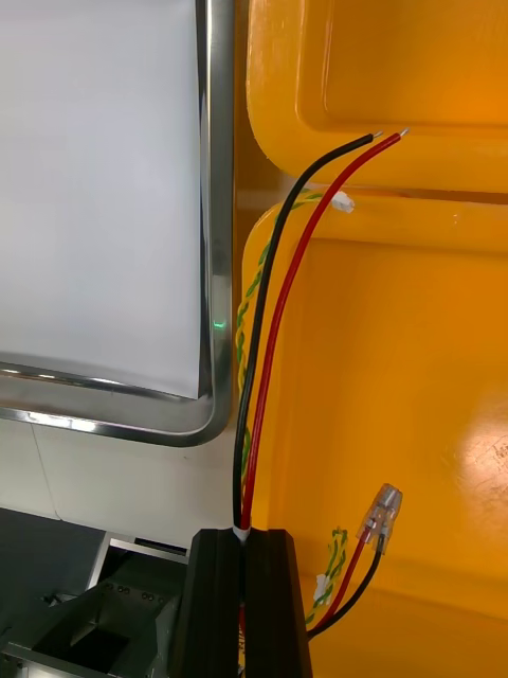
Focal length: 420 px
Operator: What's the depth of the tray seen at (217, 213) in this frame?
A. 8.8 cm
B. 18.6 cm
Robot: B.
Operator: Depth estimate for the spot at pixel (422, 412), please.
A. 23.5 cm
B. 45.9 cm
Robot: A.
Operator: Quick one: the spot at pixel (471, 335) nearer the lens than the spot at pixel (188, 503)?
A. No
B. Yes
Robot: B.
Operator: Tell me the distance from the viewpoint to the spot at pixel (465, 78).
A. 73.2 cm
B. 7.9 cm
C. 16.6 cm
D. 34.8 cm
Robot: C.
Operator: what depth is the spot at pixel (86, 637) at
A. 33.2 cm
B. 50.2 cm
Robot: B.
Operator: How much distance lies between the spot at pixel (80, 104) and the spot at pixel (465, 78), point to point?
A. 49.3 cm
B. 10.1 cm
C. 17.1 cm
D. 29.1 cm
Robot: C.
